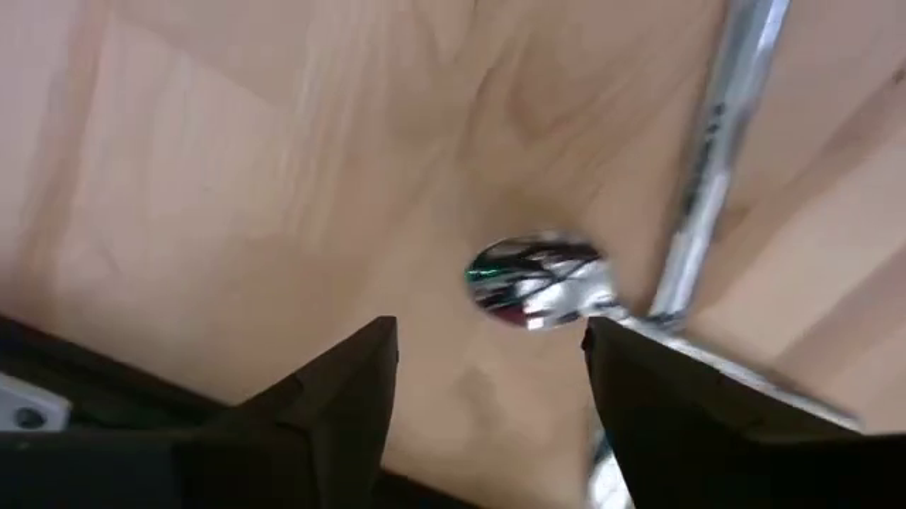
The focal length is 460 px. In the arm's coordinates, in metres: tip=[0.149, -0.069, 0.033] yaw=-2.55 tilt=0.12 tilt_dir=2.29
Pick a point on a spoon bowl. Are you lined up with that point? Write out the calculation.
Spoon bowl: pixel (537, 280)
Spot straight below the gripper: (486, 257)
Offset right in the image: about 0.016 m
Offset up in the image: about -0.007 m
Image right, in the arm's axes = (cos(yaw), sin(yaw)) = (cos(-2.55), sin(-2.55)) = (-0.830, -0.558)
Image up, in the arm's axes = (-sin(yaw), cos(yaw)) = (0.558, -0.830)
Move = offset right * image right + offset up * image up = 0.016 * (-0.830, -0.558) + (-0.007) * (0.558, -0.830) = (-0.017, -0.003) m
Goal = tip + move = (0.149, -0.069) + (-0.017, -0.003) = (0.132, -0.072) m
Length of the move = sqrt((-0.017)^2 + (-0.003)^2) = 0.017 m
Lined up (within 0.02 m)? 0.017 < 0.02, so yes
